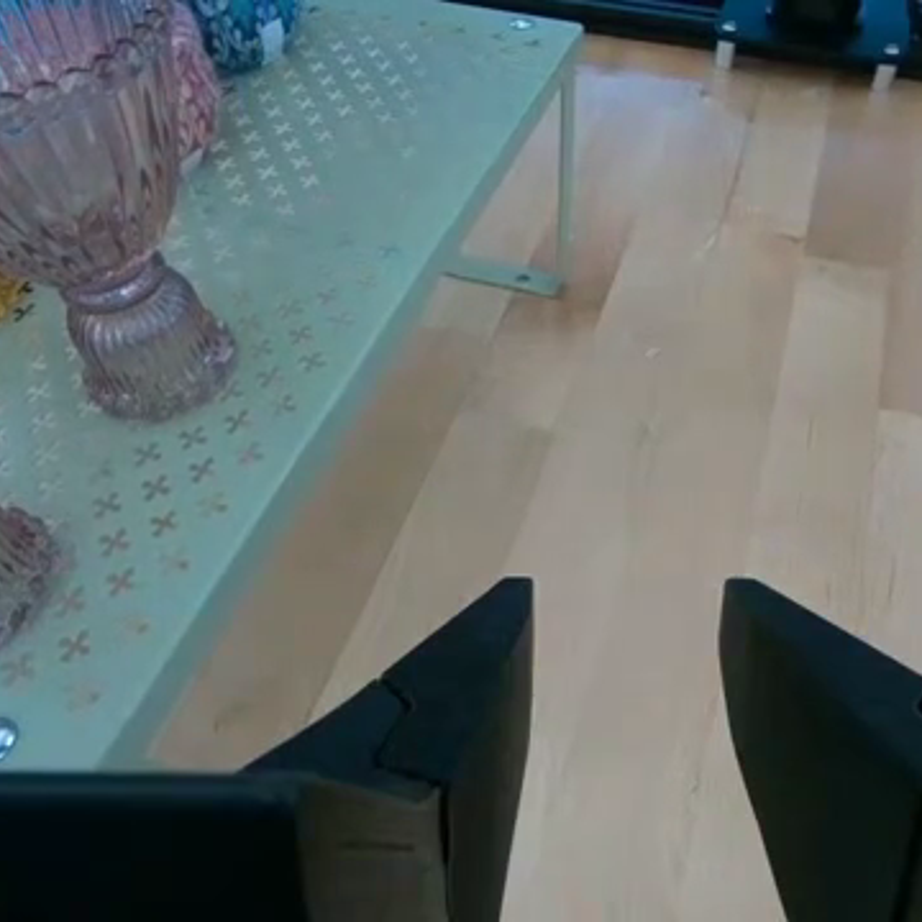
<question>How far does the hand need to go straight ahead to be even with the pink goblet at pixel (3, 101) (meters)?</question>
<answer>0.053 m</answer>
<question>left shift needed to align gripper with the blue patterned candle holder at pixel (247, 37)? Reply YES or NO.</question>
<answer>YES</answer>
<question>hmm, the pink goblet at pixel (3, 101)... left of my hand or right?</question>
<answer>Left</answer>
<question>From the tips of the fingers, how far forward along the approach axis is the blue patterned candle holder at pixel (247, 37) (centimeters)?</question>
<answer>23.4 cm</answer>
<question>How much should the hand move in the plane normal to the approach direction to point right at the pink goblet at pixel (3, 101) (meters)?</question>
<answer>Left: 0.101 m, up: 0.066 m</answer>
